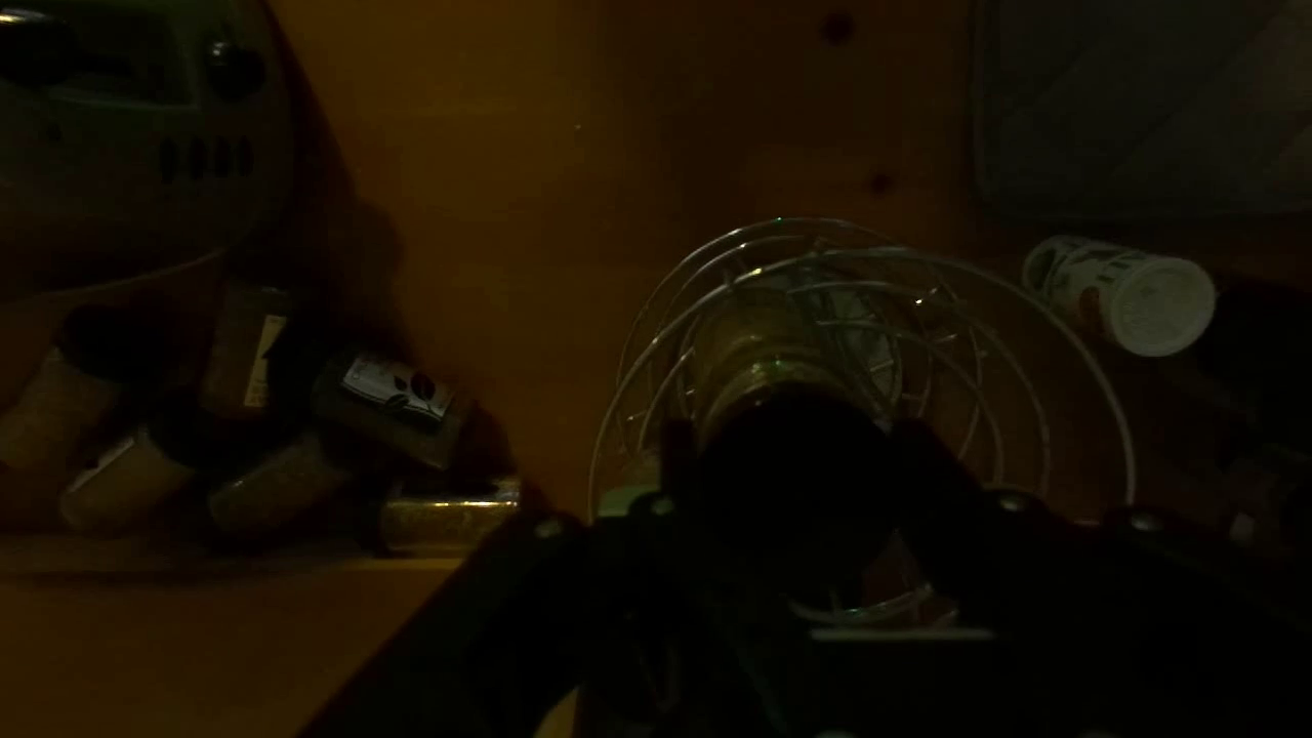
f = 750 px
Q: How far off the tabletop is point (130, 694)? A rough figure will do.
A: About 5 inches.
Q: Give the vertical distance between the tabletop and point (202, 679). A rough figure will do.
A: About 5 inches.
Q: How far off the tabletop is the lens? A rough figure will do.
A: About 16 inches.
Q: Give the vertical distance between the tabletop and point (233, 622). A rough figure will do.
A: About 4 inches.
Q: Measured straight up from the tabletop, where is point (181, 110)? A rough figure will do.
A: About 4 inches.
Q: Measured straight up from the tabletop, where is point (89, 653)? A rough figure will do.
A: About 4 inches.
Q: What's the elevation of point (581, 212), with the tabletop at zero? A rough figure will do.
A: About 0 inches.
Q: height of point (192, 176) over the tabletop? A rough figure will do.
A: About 4 inches.
